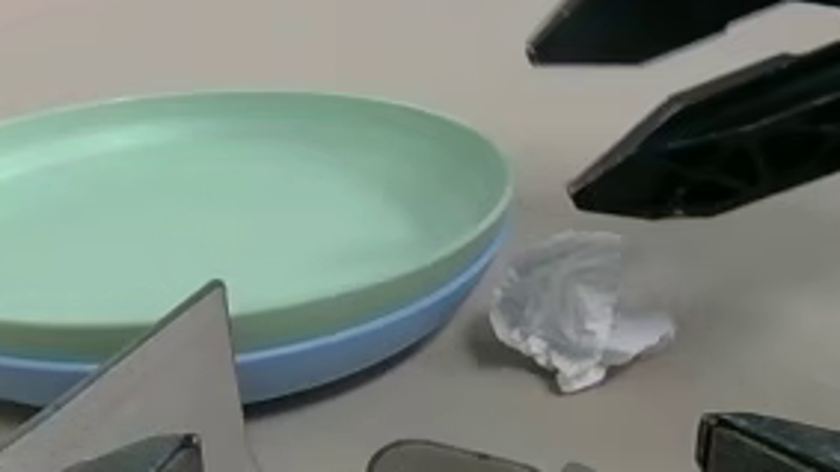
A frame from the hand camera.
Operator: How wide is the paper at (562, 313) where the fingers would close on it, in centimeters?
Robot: 3.5
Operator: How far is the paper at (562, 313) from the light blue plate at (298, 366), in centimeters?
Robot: 7.3
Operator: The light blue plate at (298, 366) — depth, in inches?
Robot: 10.5
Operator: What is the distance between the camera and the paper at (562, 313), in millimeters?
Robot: 296
